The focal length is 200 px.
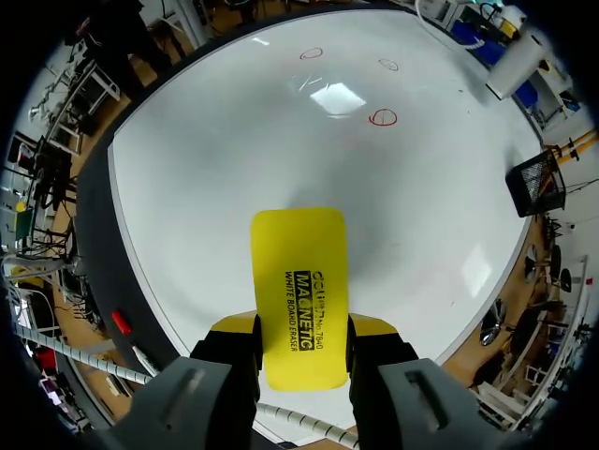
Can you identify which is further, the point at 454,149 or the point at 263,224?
the point at 454,149

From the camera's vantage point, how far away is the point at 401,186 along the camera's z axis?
17.7 cm

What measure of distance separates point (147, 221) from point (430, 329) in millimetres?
341

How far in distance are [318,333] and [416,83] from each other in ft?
1.074

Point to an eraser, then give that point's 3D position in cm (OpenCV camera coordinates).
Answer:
(299, 291), at (-0.2, 2.9, 8.9)

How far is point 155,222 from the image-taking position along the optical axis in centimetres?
18.1

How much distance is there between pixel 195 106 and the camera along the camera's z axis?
201 millimetres

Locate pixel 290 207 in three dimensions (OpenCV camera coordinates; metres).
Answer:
(-0.012, -0.020, 0.177)

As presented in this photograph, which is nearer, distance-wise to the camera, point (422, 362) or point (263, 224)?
point (422, 362)

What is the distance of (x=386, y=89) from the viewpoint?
7.66 inches

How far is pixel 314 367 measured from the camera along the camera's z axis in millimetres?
83

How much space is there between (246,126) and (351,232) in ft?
0.523

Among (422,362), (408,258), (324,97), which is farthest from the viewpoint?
(324,97)

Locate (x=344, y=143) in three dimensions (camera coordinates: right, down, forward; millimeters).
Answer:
(41, -87, 184)

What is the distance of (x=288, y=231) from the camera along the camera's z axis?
9.4 cm

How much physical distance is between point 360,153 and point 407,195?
0.063 m

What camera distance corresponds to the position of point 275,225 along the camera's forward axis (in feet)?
0.308

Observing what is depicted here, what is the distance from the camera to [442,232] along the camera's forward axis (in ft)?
0.558
